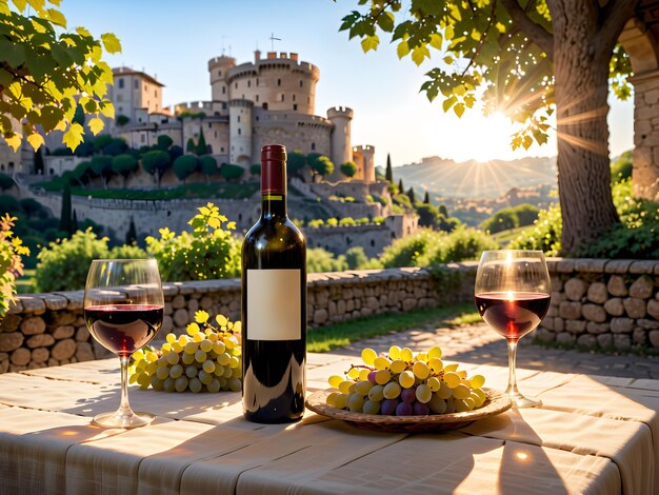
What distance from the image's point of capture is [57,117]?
9.21 ft

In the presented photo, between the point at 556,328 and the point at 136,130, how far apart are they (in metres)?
57.8

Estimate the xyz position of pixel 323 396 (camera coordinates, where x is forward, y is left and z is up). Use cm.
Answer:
(115, 1, -28)

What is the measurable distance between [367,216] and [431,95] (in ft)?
143

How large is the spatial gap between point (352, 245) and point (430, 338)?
3580 cm

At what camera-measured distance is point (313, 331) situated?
264 inches

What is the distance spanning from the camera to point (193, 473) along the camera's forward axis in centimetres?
82

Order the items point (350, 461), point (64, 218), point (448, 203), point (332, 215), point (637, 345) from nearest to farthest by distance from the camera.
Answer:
1. point (350, 461)
2. point (637, 345)
3. point (64, 218)
4. point (332, 215)
5. point (448, 203)

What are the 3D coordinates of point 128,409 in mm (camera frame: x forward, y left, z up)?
(1062, 346, -279)

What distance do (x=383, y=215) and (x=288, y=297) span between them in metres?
50.2

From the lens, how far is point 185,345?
133 cm

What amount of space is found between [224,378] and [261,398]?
0.30 m

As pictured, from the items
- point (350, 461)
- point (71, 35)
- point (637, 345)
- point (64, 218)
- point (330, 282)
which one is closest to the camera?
point (350, 461)

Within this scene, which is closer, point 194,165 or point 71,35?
point 71,35

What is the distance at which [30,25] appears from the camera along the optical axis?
2510 millimetres

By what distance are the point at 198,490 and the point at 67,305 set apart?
385 centimetres

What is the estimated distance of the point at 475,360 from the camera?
514cm

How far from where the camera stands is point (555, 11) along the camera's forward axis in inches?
219

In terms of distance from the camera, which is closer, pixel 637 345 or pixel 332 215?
pixel 637 345

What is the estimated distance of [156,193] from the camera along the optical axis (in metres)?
53.7

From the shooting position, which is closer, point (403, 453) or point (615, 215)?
point (403, 453)

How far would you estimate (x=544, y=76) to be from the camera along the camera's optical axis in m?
7.04

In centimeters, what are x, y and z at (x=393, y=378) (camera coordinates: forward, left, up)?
(104, -11, -22)
